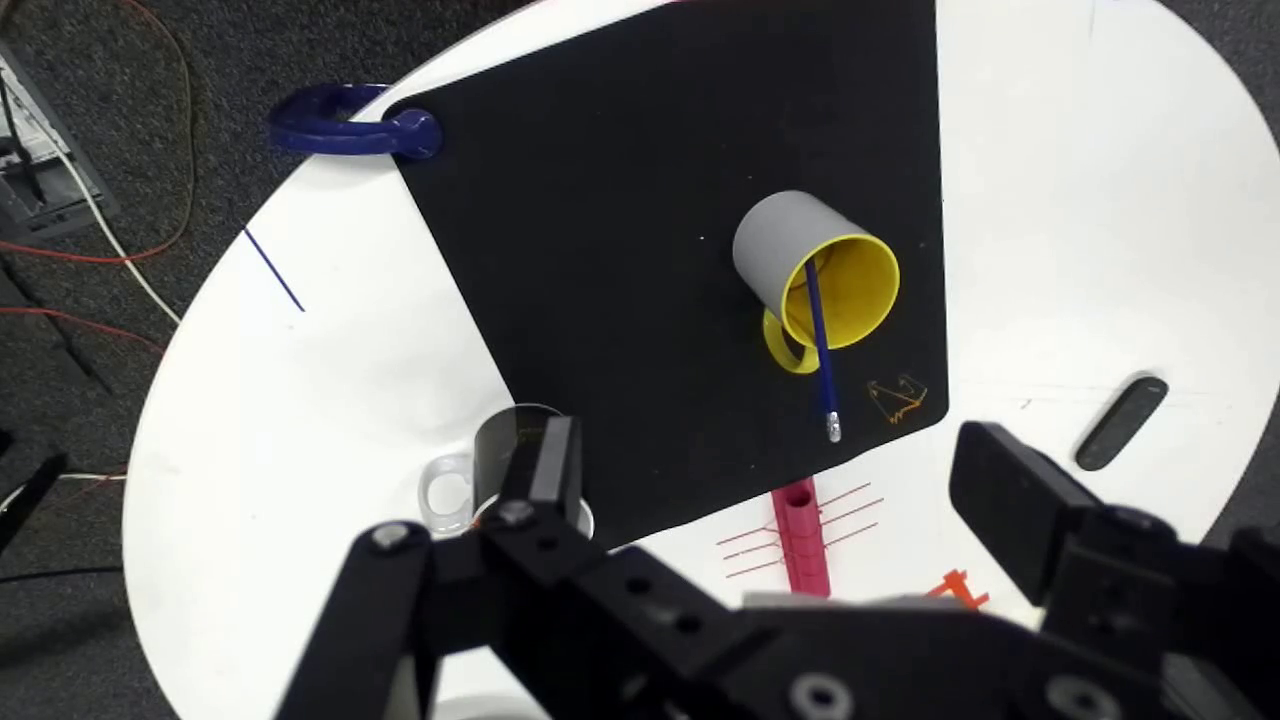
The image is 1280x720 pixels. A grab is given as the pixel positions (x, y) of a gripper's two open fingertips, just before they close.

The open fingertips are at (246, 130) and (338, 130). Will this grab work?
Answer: No

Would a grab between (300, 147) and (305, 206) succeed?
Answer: No

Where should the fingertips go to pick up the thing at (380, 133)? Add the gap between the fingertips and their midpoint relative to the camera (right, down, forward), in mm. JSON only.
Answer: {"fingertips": [[354, 101], [358, 163]], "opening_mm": 37, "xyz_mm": [-166, -137, 415]}

